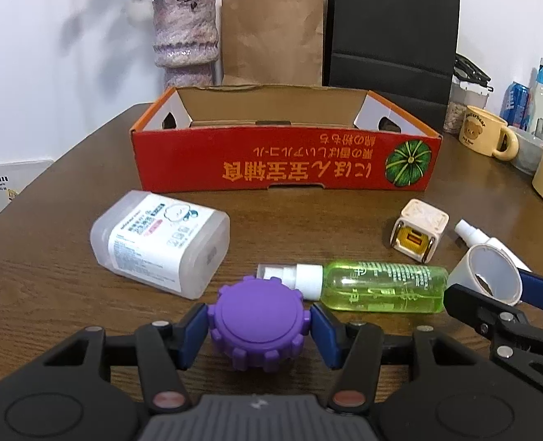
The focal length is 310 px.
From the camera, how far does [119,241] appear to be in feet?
0.592

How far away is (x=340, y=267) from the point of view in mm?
187

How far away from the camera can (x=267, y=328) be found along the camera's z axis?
0.136 metres

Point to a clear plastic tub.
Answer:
(162,244)

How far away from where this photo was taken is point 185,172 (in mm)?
295

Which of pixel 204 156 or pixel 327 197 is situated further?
pixel 327 197

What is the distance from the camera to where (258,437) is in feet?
0.153

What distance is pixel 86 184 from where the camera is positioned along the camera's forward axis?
32.5 centimetres

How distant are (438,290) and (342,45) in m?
0.487

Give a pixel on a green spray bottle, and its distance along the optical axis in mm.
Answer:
(370, 292), 178 mm

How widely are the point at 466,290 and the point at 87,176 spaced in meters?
0.407

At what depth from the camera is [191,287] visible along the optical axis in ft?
0.613

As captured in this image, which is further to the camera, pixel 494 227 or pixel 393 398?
pixel 494 227

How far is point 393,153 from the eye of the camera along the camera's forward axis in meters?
0.305

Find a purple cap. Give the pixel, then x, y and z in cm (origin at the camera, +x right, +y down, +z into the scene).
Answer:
[259,327], at (-0.5, 5.0, 13.7)

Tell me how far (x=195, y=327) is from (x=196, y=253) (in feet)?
0.217

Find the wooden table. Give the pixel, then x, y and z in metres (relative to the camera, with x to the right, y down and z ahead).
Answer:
(36, 289), at (-0.188, 0.053, 0.189)

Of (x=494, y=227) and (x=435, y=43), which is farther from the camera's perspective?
(x=435, y=43)

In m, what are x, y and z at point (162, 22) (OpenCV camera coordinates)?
(-0.199, -0.375, 0.466)

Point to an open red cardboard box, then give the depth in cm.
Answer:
(288, 166), 30.4 cm

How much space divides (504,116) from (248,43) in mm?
670

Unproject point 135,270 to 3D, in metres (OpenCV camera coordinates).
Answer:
(-0.088, 0.032, 0.186)
